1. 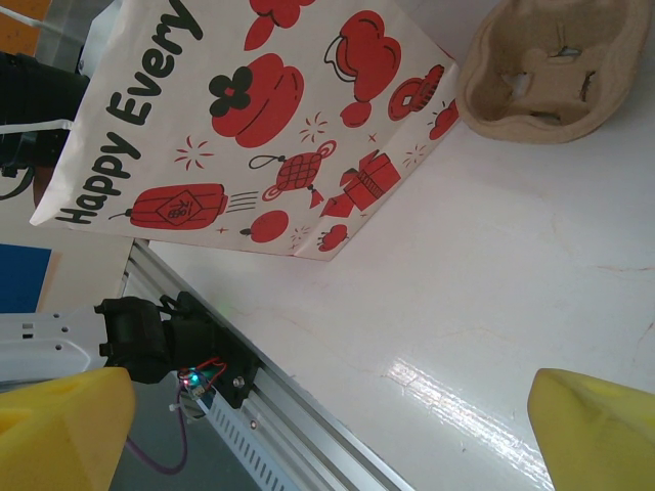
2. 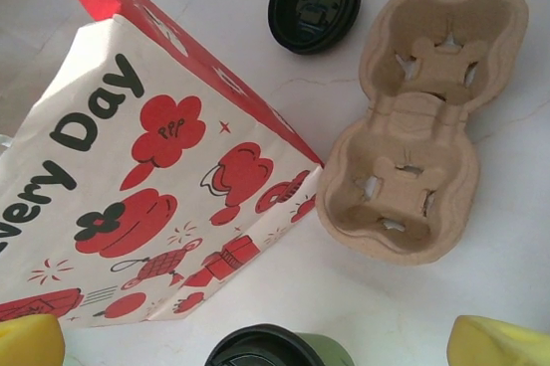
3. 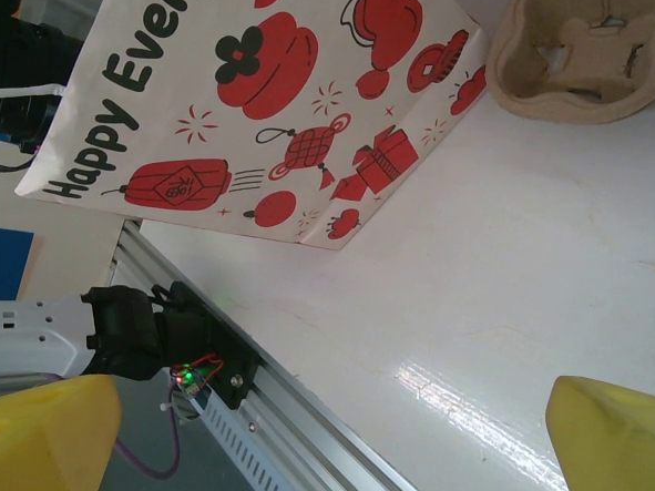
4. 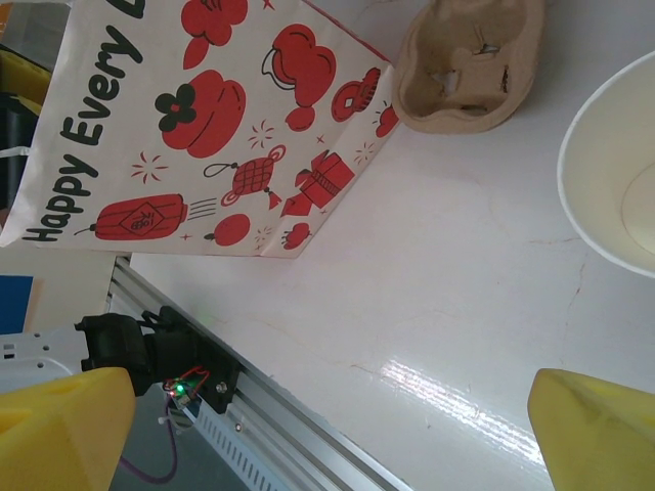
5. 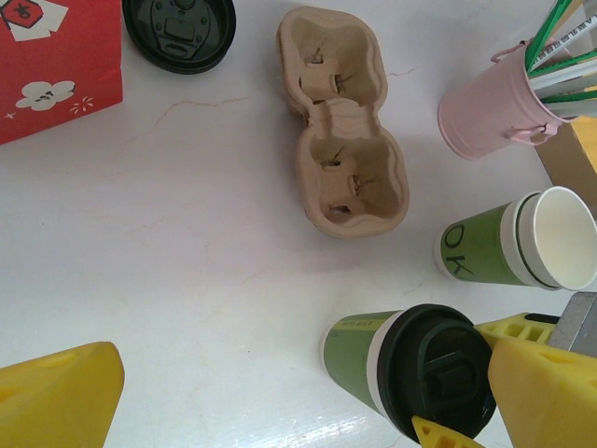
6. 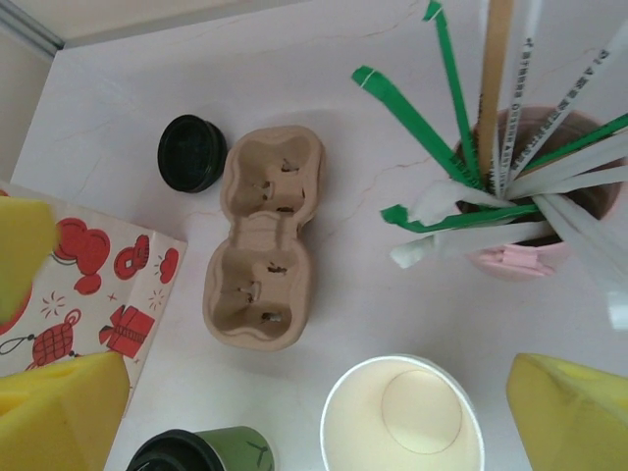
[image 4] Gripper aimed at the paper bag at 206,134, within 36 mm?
No

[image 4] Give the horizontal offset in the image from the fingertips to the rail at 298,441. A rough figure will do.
I'd say 31 mm to the left.

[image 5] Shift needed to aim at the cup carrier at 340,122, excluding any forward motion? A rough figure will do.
34 mm to the right and 12 mm up, roughly.

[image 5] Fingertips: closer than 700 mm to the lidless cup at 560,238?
Yes

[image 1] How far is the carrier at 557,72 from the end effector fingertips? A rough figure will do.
roughly 299 mm

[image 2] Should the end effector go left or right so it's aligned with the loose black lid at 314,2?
It's right for the loose black lid at 314,2.

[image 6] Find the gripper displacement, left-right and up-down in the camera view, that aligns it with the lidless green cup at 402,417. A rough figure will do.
It needs 69 mm to the right and 191 mm down.

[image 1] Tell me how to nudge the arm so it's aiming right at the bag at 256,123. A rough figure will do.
Shift 43 mm to the left and 31 mm up.

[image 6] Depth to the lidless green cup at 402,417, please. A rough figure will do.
Approximately 301 mm.

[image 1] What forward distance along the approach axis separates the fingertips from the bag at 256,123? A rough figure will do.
Estimated 173 mm.

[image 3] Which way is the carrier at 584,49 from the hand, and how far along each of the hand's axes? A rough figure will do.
167 mm to the right, 58 mm up and 246 mm forward, gripper frame.

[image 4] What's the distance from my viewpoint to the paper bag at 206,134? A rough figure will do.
The paper bag at 206,134 sits about 258 mm away.

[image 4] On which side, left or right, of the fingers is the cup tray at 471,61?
Right, that's it.

